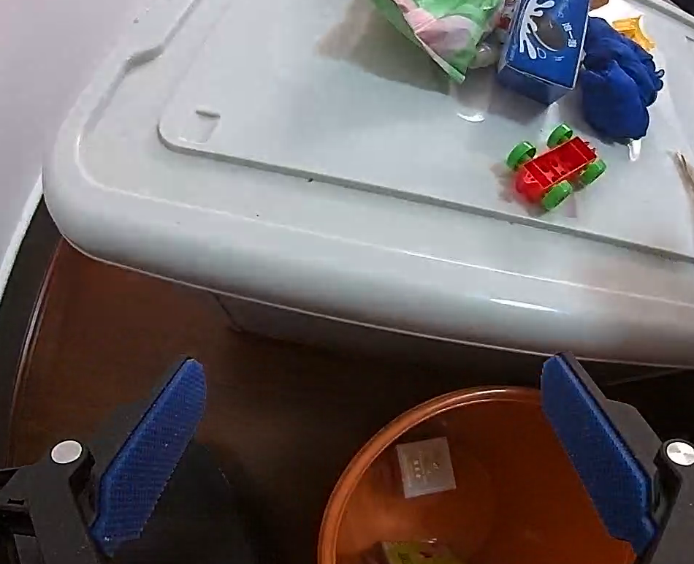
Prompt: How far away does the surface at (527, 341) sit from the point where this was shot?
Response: That's 0.221 metres.

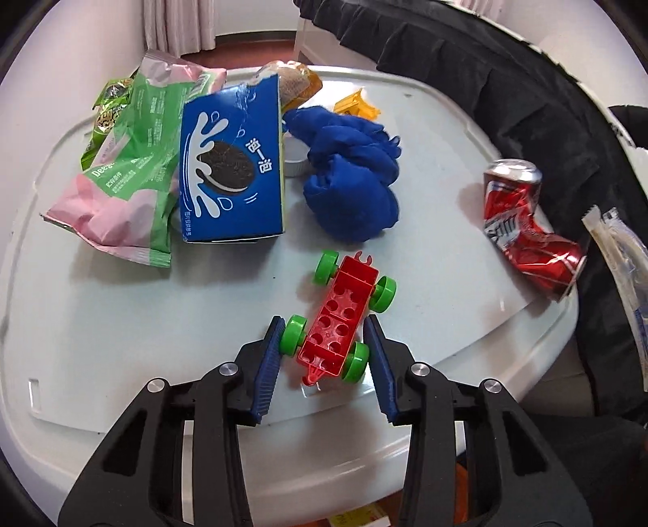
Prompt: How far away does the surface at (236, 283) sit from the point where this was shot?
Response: That's 0.131 metres.

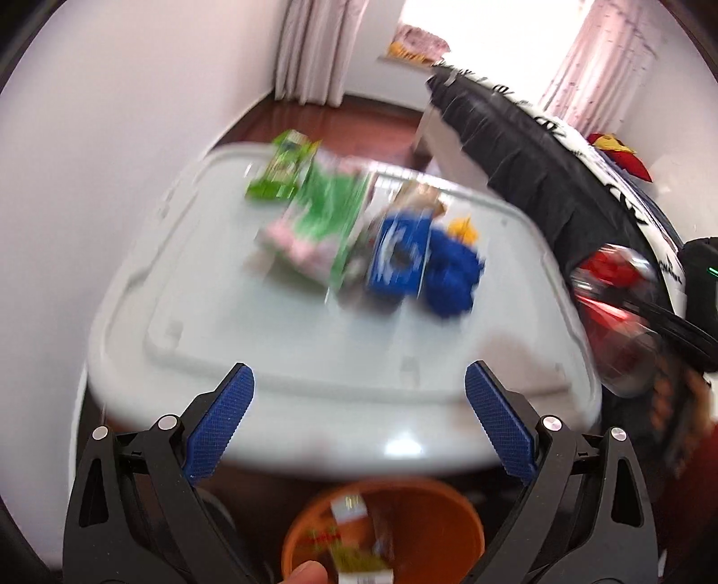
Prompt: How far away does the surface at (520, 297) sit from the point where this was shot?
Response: That's 0.346 metres.

